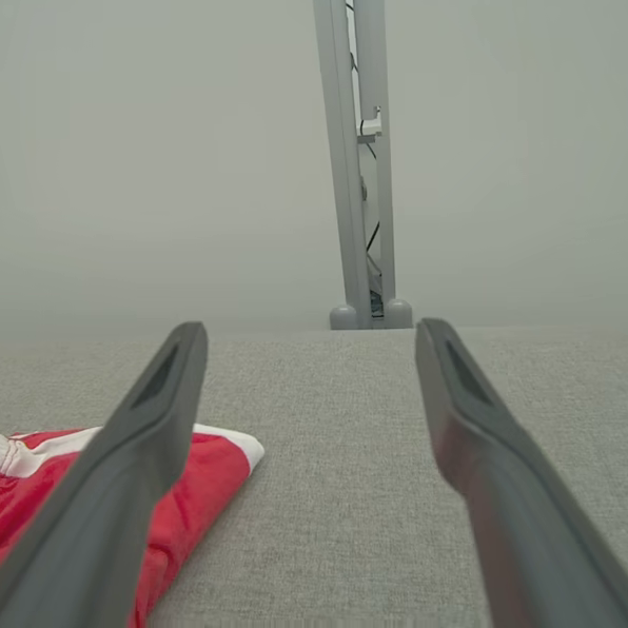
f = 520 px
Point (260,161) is 4.0 inches above the work surface.
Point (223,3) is 11.1 inches above the work surface.
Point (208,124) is 6.0 inches above the work surface.
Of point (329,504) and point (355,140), point (355,140) is higher.
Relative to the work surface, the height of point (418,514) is 0.0 inches.
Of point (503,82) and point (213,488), point (213,488) is lower.
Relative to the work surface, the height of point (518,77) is 6.8 inches.
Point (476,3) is 9.9 inches above the work surface.
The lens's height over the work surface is 8.2 inches.
